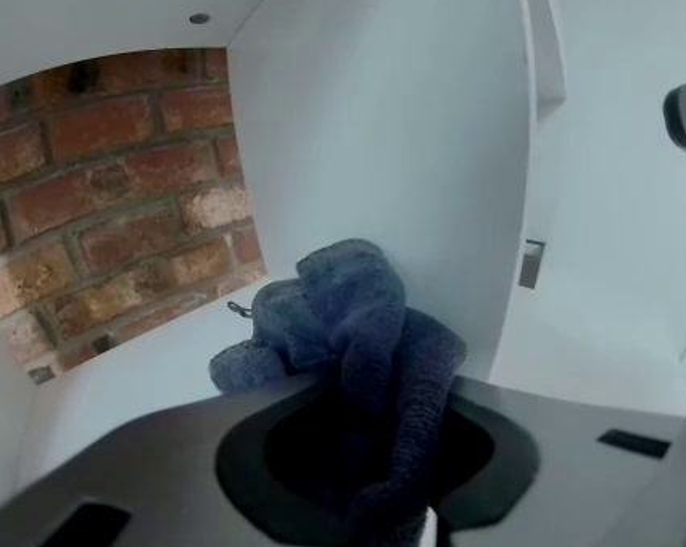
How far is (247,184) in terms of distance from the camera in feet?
0.695

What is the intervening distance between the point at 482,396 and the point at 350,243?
0.086m

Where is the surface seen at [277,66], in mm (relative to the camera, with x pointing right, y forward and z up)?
(-42, 114, 121)

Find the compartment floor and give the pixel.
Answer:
(124,391)

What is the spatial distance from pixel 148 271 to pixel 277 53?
26.0cm

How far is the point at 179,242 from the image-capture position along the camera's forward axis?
10.23 inches

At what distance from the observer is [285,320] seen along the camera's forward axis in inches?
4.46

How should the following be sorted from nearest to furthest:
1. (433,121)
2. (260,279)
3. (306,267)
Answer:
(433,121), (306,267), (260,279)

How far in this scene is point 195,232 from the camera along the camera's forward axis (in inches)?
10.59

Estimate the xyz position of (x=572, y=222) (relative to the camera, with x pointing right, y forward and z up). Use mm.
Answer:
(641, 499, 129)

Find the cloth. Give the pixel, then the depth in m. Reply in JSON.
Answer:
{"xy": [351, 319], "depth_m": 0.102}

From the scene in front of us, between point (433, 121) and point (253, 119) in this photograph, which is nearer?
point (433, 121)

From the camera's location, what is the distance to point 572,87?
348 mm

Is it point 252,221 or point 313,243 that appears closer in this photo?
point 313,243

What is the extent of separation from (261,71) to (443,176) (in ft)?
0.478

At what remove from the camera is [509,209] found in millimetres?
61

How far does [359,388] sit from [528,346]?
0.504 m

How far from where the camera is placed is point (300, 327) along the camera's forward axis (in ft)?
0.367

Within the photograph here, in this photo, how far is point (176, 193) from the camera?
241mm
